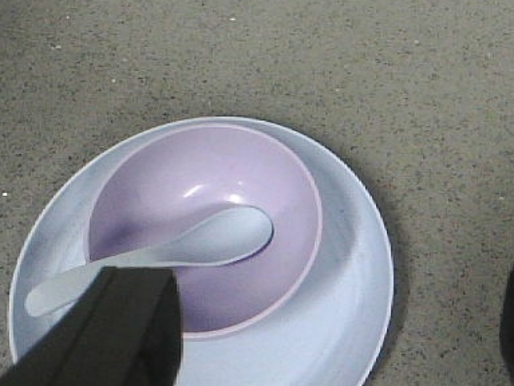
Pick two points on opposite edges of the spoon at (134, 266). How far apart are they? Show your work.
Physical size ≈ 14.8 cm
Edge pixels: (24, 304), (270, 221)
Apparent size = √((270 − 24)² + (304 − 221)²) = 260 px
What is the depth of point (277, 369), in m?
0.38
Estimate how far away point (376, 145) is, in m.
0.48
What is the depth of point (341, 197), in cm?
42.7
